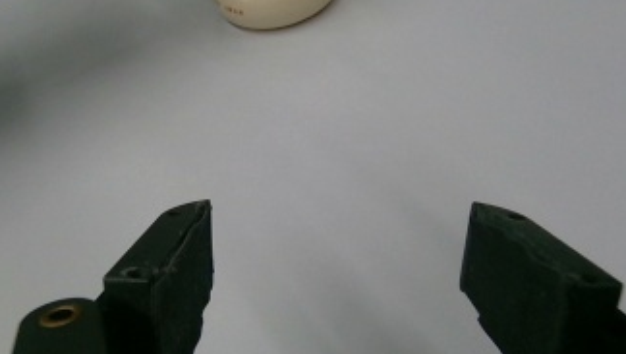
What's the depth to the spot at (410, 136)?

23.8cm.

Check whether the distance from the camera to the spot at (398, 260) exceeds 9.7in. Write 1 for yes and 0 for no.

0

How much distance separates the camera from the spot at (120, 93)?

30.9cm.

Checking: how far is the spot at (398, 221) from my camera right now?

20.6cm.

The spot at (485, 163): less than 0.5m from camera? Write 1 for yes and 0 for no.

1

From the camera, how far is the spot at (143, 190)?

24.6cm.

